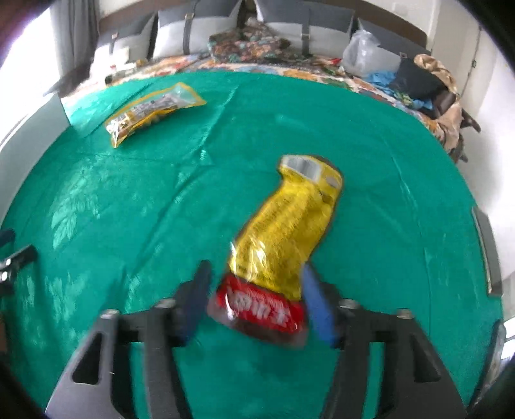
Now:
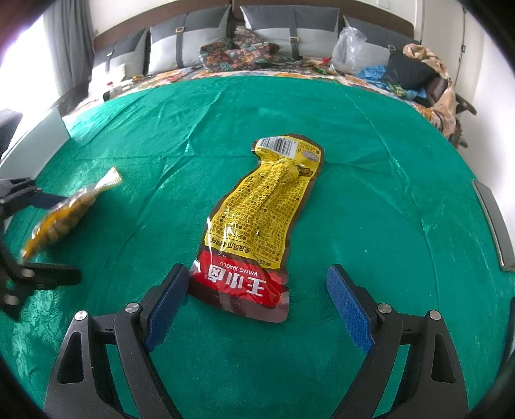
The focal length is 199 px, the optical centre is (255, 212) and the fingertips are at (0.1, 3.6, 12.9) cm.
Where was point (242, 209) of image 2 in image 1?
[269, 237]
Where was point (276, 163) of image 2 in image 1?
[301, 189]
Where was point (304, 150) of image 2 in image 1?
[327, 176]
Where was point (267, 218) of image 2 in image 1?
[293, 249]
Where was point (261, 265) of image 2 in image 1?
[286, 297]
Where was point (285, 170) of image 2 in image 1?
[311, 198]
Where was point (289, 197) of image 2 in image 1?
[313, 227]
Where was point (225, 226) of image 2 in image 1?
[252, 255]
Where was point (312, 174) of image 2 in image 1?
[333, 203]
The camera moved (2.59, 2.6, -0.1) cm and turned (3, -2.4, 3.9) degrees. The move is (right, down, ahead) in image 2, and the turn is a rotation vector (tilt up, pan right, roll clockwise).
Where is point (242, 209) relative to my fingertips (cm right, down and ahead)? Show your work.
Match in image 1: (269, 237)
Lens distortion: small
With the camera's turn undone = (269, 237) rotated by (-3, 2.4, -3.9) degrees = (280, 246)
Shift in x = 280 - 242 = 38 px
Pixels from centre = 280 - 255 = 25 px
Depth = (focal length * move right - pixels from centre * move ahead) / shift = (199 * 2.59 - 25 * (-0.1)) / 38 = (515.41 - (-2.5)) / 38 = 517.91 / 38 = 13.6 cm
Right of the camera = (x - centre x) * depth / focal length = (242 - 255) * 13.6 / 199 = -0.9 cm
Down from the camera = (y - centre y) * depth / focal length = (209 - 212) * 13.6 / 199 = -0.2 cm
From the fingertips = (right, down, depth) - fingertips = (-0.9, -0.2, 13.6) - (0.1, 3.6, 12.9) = (-1.0, -3.8, 0.7) cm
Between the fingers? no
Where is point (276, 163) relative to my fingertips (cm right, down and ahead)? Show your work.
Match in image 1: (301, 189)
Lens distortion: small
With the camera's turn undone = (301, 189) rotated by (-3, 2.4, -3.9) degrees = (308, 196)
Shift in y = 196 - 163 = 33 px
Pixels from centre = 196 - 212 = -16 px
Depth = (focal length * move down - pixels from centre * move ahead) / shift = (199 * 2.6 - (-16) * (-0.1)) / 33 = (517.4 - 1.6) / 33 = 515.8 / 33 = 15.6 cm
Right of the camera = (x - centre x) * depth / focal length = (276 - 255) * 15.6 / 199 = 1.6 cm
Down from the camera = (y - centre y) * depth / focal length = (163 - 212) * 15.6 / 199 = -3.8 cm
From the fingertips = (right, down, depth) - fingertips = (1.6, -3.8, 15.6) - (0.1, 3.6, 12.9) = (1.5, -7.4, 2.7) cm
Between the fingers? no
